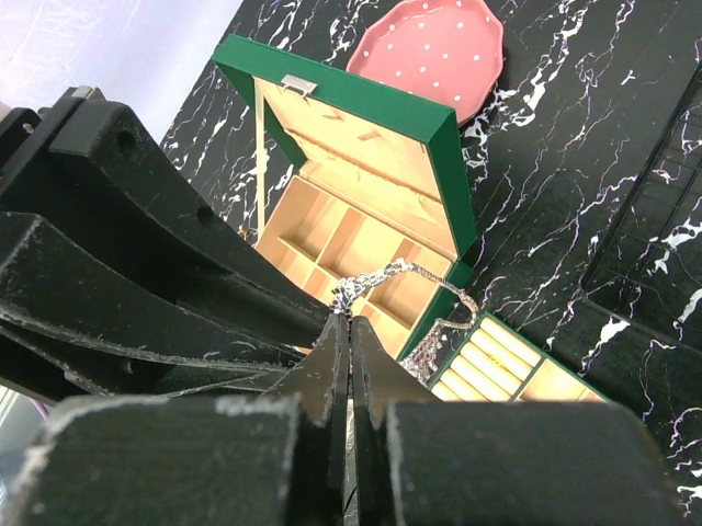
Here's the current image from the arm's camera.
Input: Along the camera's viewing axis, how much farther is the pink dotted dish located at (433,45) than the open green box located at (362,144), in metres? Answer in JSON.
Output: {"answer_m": 0.140}
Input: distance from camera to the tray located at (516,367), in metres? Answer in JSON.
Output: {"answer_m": 0.397}
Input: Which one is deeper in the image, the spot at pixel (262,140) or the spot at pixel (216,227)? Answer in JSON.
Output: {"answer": "spot at pixel (262,140)"}
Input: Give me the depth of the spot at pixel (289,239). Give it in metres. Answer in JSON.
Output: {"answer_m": 0.555}
